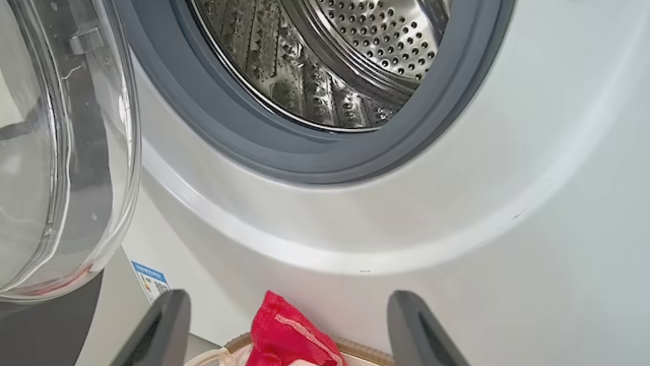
Query: Tell me how far into the scene the spot at pixel (352, 56) sits, measured from the camera. I need it in cm.
Result: 82.9 centimeters, roughly.
Query: how far is it the spot at pixel (553, 327) to the spot at pixel (551, 236)
I need it in cm.
Result: It comes to 8.2 centimeters.
Query: Can you tell if the spot at pixel (399, 76) is more than 130 centimeters away from the camera?
Result: No
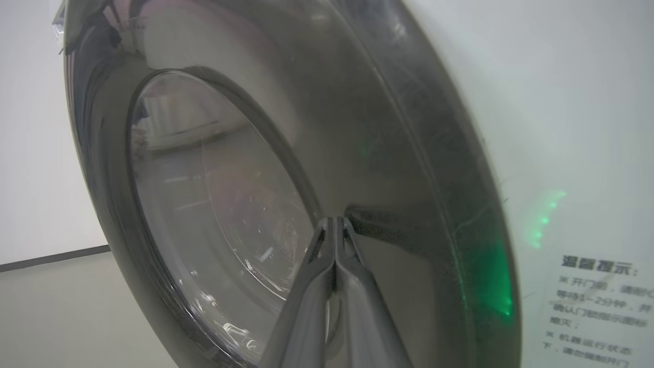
Query: Tell me how far into the scene the spot at pixel (565, 93) sits, measured from the camera. I need it in cm.
Result: 8.1 centimeters, roughly.
Query: how far is it the spot at pixel (565, 93) to the spot at pixel (596, 354)
I need it in cm.
Result: It comes to 13.0 centimeters.
Query: Can you tell if the spot at pixel (596, 354) is more than 5 centimeters away from the camera?
Result: Yes
